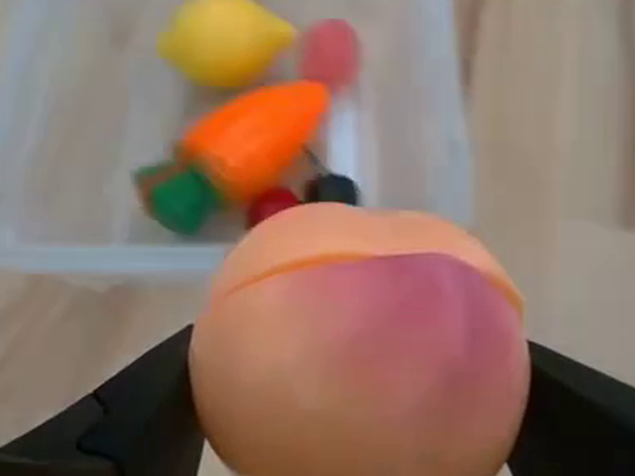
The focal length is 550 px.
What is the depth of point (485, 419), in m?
0.08
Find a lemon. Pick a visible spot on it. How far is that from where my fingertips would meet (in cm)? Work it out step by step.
Where the fingertips would meet: pixel (343, 352), depth ≈ 10.9 cm
Lemon: pixel (226, 37), depth ≈ 24.1 cm
Ahead = object depth − fingertip depth = 24.1 − 10.9 = 13.2 cm
Right of the fingertips ≈ -3.9 cm
Down from the fingertips ≈ -11.7 cm
Straight-line distance = √(ahead² + right² + down²) = √(13.2² + (-3.9)² + (-11.7)²) = 18.1 cm
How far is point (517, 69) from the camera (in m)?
0.27
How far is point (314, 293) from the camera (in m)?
0.07
